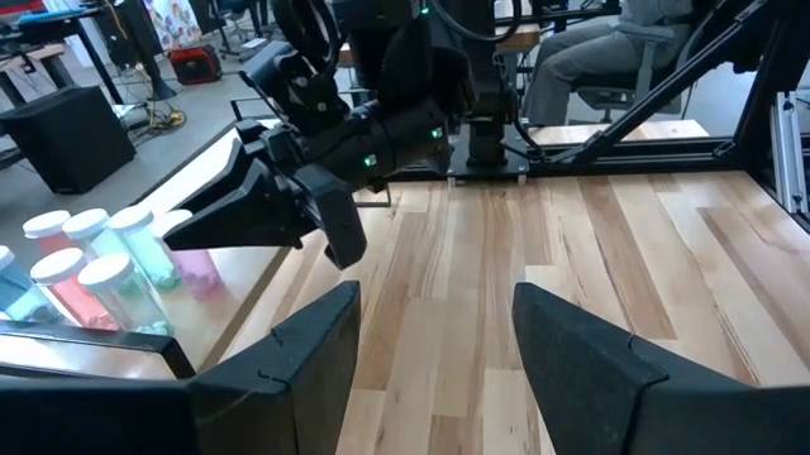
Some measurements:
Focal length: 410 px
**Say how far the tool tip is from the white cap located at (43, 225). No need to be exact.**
Approx. 31 cm.

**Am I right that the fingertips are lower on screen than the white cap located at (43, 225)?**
Yes.

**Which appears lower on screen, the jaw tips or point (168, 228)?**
The jaw tips.

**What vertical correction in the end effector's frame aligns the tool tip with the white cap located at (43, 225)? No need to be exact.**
4 cm down.

